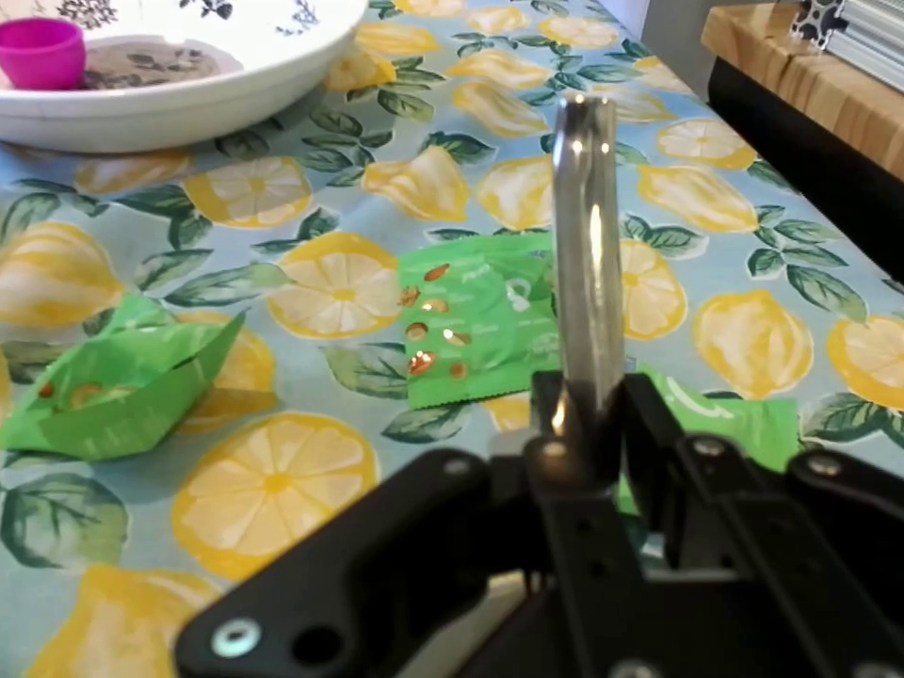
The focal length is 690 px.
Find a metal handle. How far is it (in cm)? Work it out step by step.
Location: (583, 147)
Endpoints: (581, 94), (594, 439)
Apparent size = √((594 − 581)² + (439 − 94)²) = 345 px
True size ≈ 8.0 cm
Distance = focal length × true size ÷ apparent size = 690 × 8.0 ÷ 345 = 16.0 cm
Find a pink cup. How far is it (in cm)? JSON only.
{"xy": [35, 43], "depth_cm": 47.3}
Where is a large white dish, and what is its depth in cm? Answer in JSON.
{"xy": [231, 55], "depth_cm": 54.4}
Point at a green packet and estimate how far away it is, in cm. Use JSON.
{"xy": [478, 281], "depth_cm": 34.5}
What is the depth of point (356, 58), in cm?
57.6
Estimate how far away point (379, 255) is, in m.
0.389
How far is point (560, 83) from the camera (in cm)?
57.5
